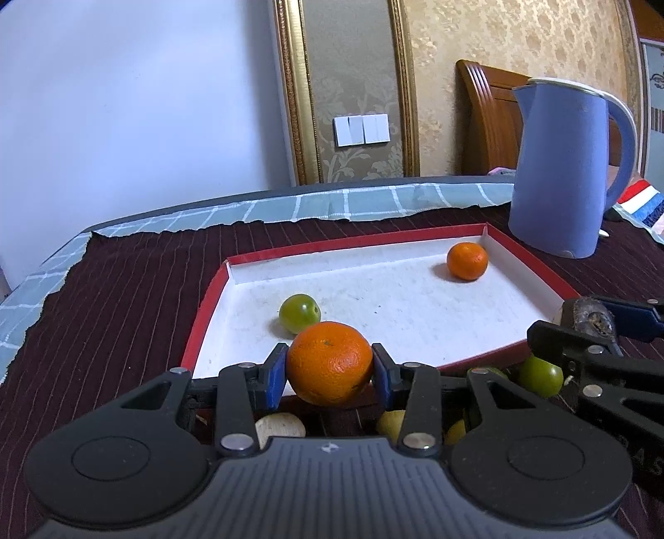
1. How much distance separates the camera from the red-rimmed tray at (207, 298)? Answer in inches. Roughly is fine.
10 inches
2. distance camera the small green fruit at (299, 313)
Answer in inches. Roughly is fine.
10 inches
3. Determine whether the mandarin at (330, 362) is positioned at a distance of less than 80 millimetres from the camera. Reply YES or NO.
NO
